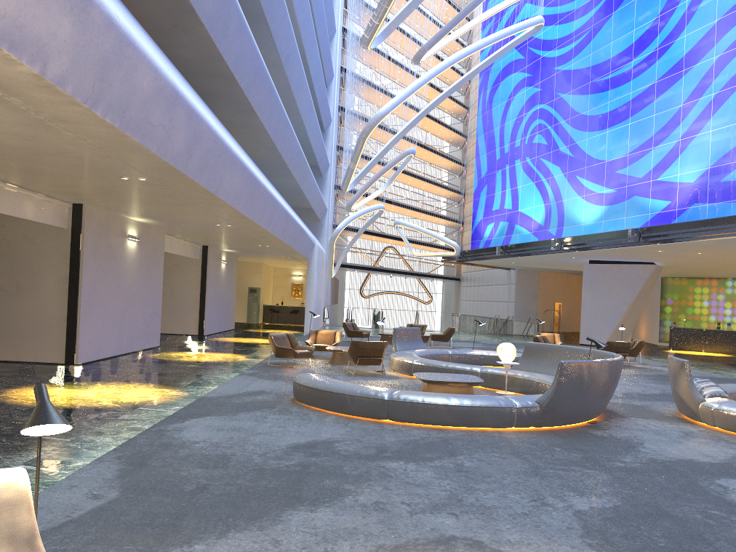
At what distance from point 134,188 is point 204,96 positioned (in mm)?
6211

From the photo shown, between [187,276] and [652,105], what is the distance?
1913 centimetres

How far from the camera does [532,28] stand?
24966mm

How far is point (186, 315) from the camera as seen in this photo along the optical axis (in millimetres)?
24485

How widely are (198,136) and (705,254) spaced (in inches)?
886

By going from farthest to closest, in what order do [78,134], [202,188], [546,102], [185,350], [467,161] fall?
1. [467,161]
2. [546,102]
3. [185,350]
4. [202,188]
5. [78,134]

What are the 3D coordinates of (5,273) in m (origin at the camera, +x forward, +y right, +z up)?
(13.71, -7.71, 0.06)

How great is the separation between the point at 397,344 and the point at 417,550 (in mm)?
12292

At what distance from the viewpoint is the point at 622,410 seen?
1100 centimetres

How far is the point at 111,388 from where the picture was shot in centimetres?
1075

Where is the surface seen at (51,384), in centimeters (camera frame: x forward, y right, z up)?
(1089, -538, -184)

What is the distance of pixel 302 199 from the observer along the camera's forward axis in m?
33.9

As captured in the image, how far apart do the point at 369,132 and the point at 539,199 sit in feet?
45.1

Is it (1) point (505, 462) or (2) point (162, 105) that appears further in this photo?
(2) point (162, 105)

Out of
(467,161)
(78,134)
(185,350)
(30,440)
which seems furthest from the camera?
(467,161)

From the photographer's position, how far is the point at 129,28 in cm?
664

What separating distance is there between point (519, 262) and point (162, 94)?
30.5m

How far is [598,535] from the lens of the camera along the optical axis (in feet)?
15.8

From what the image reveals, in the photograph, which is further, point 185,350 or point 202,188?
point 185,350

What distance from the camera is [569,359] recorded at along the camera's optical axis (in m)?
12.2

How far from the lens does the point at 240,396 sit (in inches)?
413

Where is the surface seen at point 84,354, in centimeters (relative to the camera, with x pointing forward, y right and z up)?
(1392, -616, -170)
